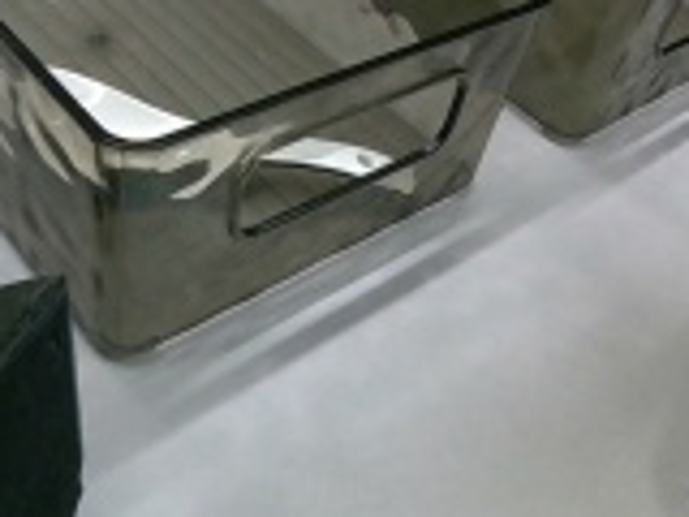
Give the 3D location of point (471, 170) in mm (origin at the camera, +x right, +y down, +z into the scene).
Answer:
(43, -30, 321)

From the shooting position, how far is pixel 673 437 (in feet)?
0.887

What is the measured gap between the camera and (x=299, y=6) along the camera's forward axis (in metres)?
0.369

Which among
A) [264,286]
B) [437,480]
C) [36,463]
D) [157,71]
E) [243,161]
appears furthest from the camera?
[157,71]

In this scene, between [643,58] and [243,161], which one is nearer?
[243,161]

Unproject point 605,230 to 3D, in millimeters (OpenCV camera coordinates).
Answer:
(92, -10, 329)

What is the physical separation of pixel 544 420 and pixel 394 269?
0.066 m

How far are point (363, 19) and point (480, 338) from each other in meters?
0.131

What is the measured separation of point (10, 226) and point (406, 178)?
0.118 metres

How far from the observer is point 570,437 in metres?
0.263

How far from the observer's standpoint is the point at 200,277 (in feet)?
0.811

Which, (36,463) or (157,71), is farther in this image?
(157,71)

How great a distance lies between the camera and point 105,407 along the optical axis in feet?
0.790

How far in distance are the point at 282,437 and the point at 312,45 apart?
7.10 inches

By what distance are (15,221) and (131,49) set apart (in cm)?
10.8

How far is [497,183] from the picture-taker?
0.335m

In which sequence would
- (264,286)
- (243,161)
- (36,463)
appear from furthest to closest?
(264,286) → (243,161) → (36,463)

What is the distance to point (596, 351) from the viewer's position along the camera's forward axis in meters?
0.288

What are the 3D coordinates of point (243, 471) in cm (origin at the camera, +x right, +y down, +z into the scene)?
(-2.5, 5.4, 23.6)

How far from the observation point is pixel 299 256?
275 millimetres

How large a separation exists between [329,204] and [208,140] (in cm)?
6.3

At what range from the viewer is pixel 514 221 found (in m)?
0.322

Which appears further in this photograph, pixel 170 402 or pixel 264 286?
pixel 264 286
